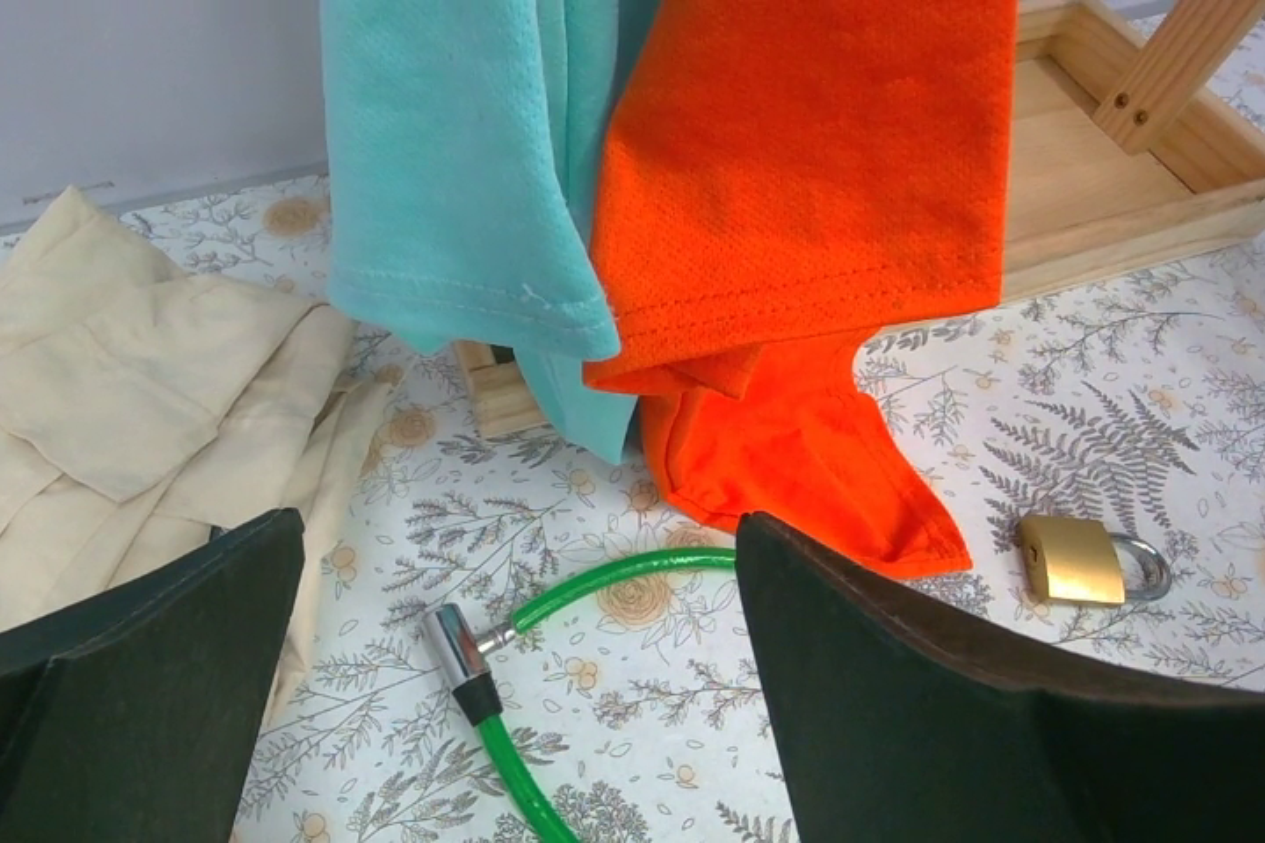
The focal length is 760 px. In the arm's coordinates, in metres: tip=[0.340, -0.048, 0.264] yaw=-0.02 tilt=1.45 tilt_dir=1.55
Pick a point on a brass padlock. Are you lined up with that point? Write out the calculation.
Brass padlock: pixel (1072, 569)
Spot straight below the gripper: (530, 754)
Error right in the image ≈ 0.282 m
Error up in the image ≈ 0.086 m
Image right, in the arm's axes = (cos(yaw), sin(yaw)) = (cos(-0.02), sin(-0.02)) = (1.000, -0.020)
Image up, in the arm's axes = (-sin(yaw), cos(yaw)) = (0.020, 1.000)
Move = error right × image right + error up × image up = 0.282 × (1.000, -0.020) + 0.086 × (0.020, 1.000) = (0.284, 0.080) m
New position = tip + move = (0.340, -0.048) + (0.284, 0.080) = (0.624, 0.032) m
Length of the move = √(0.284² + 0.080²) = 0.295 m
Lined up (within 0.02 m)? 0.295 ≥ 0.02, so no
